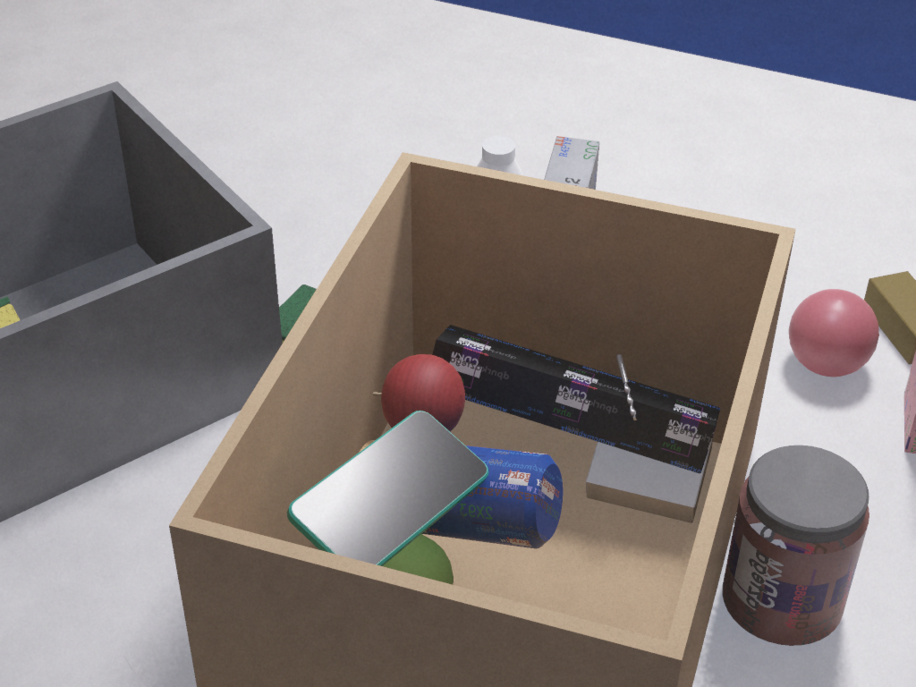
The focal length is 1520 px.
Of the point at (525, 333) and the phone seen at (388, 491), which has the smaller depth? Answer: the phone seen at (388, 491)
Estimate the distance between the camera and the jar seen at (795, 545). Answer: 101.8 centimeters
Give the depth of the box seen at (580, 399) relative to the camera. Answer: 113.8 centimeters
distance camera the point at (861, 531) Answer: 103.0 centimeters
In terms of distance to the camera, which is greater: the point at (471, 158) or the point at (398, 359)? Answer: the point at (471, 158)
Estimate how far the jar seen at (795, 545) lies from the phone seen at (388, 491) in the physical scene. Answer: 27.5 centimeters
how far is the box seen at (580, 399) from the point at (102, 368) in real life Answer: 36.0 centimeters
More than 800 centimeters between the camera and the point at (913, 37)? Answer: nope
